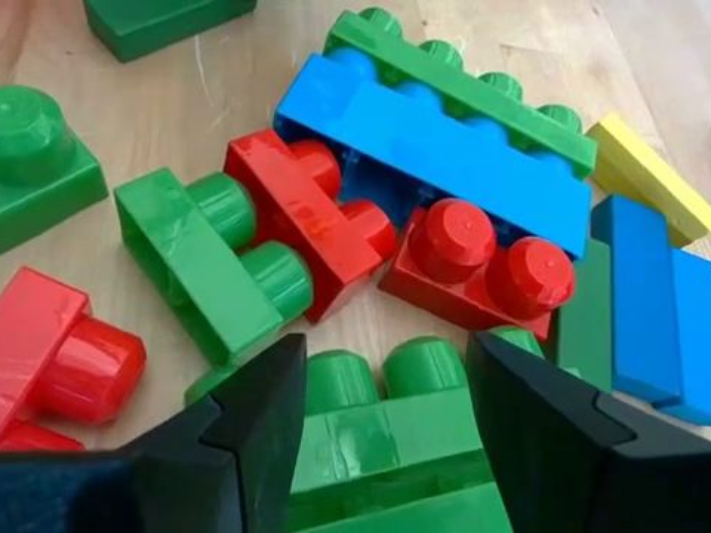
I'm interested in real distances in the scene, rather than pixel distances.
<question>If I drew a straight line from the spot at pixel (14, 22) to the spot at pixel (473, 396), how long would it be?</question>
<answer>23.1 centimetres.</answer>
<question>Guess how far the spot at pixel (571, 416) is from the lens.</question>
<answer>6.9 centimetres.</answer>
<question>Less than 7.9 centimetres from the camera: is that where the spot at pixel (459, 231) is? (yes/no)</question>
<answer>No.</answer>
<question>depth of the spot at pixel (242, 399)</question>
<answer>7.2 centimetres.</answer>
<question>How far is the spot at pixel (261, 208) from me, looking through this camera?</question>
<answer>16.2 centimetres.</answer>
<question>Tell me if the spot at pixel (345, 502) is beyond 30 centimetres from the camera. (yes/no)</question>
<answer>No.</answer>
